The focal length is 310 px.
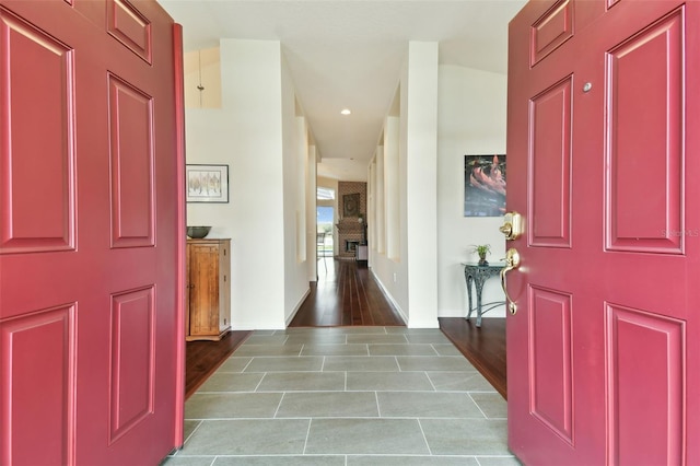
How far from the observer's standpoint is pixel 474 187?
3.80m

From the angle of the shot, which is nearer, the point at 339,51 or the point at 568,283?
the point at 568,283

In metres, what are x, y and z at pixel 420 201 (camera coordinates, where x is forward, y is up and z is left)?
(3.31, 0.33, -0.75)

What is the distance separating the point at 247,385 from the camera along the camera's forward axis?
2.04m

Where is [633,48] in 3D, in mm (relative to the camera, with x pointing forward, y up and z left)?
(830, 492, -757)

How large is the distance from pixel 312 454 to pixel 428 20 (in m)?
3.48

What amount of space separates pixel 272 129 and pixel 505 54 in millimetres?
2650

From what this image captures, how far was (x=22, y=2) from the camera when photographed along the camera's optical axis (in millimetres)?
784

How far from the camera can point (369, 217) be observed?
356 inches

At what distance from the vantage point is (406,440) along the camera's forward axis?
148cm

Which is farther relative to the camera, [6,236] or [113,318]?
[113,318]

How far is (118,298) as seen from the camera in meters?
1.08

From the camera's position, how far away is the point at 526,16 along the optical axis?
4.11ft

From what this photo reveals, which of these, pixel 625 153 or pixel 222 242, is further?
pixel 222 242

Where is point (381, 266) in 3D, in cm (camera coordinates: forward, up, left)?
(602, -65, -60)

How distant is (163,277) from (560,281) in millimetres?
1531

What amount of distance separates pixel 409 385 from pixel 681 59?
1.95 metres

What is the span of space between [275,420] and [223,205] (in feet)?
7.64

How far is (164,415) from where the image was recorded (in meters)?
1.33

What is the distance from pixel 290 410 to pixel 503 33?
12.3 ft

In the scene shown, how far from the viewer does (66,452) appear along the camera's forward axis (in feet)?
2.97

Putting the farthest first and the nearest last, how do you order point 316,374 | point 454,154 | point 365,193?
point 365,193, point 454,154, point 316,374

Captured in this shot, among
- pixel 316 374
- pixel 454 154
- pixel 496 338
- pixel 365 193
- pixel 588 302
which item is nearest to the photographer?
pixel 588 302
